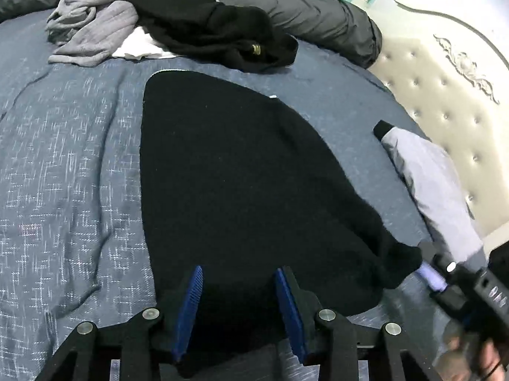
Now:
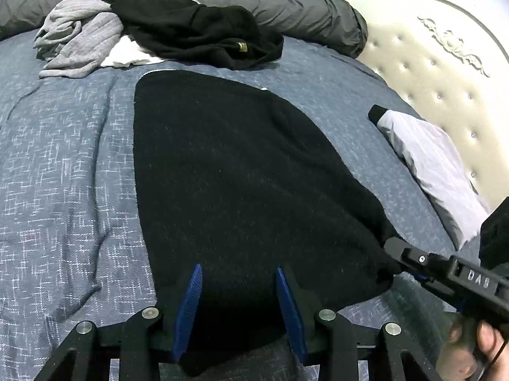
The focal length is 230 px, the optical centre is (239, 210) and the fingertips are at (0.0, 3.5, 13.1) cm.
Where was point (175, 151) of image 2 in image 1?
[182, 157]
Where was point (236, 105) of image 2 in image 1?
[246, 113]
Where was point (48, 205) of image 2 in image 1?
[51, 201]
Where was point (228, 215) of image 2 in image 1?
[230, 222]
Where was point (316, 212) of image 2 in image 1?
[317, 222]
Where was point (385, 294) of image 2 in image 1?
[374, 308]
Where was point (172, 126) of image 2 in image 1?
[180, 129]
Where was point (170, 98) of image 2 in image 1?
[180, 99]
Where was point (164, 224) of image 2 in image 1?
[166, 228]
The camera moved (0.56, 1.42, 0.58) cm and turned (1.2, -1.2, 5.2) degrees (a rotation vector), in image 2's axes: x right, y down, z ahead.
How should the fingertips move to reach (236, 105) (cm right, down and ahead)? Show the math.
Same point in image 1: (246, 113)
Lens distortion: too large to triangulate
Depth by eye ≈ 24.8 cm
Right of the camera ≈ -0.3 cm
Down from the camera ≈ -12.2 cm
From the fingertips = (right, down, depth) - fingertips = (-0.3, -12.2, 24.8) - (0.0, 3.5, 13.1) = (-0.3, -15.7, 11.7) cm
Is that point where the fingertips would close? no
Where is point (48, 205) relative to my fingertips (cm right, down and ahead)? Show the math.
Same point in image 1: (51, 201)
Lens distortion: too large to triangulate
Depth by eye ≈ 15.2 cm
Right of the camera ≈ -17.0 cm
Down from the camera ≈ -0.4 cm
From the fingertips = (right, down, depth) - fingertips = (-17.0, -0.4, 15.2) - (0.0, 3.5, 13.1) = (-17.0, -3.9, 2.1) cm
Is that point where the fingertips would close? no
